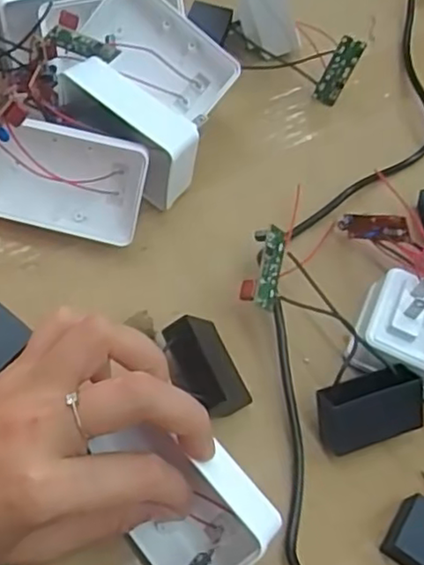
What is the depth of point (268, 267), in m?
0.333
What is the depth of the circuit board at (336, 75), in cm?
41.9
